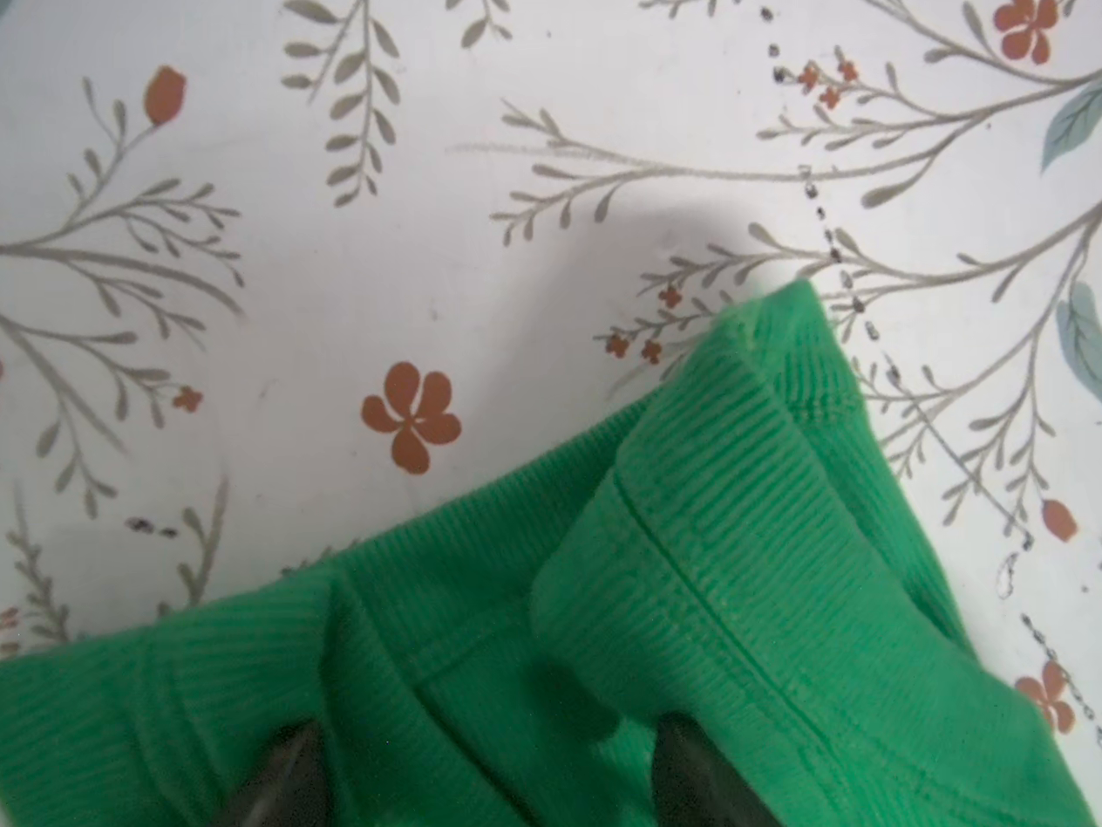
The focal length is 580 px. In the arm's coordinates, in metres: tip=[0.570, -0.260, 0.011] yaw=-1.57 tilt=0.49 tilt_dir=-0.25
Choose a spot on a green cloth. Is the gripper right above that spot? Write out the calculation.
Green cloth: at (498, 592)
Spot straight below the gripper: (493, 756)
Error right in the image ≈ 0.001 m
Error up in the image ≈ 0.025 m
Image right, in the arm's axes = (cos(yaw), sin(yaw)) = (cos(-1.57), sin(-1.57)) = (0.001, -1.000)
Image up, in the arm's axes = (-sin(yaw), cos(yaw)) = (1.000, 0.001)
Move = error right × image right + error up × image up = 0.001 × (0.001, -1.000) + 0.025 × (1.000, 0.001) = (0.025, -0.001) m
Goal = tip + move = (0.570, -0.260) + (0.025, -0.001) = (0.595, -0.261) m
Length of the move = √(0.025² + (-0.001)²) = 0.025 m
Lined up (within 0.02 m)? 0.025 ≥ 0.02, so no
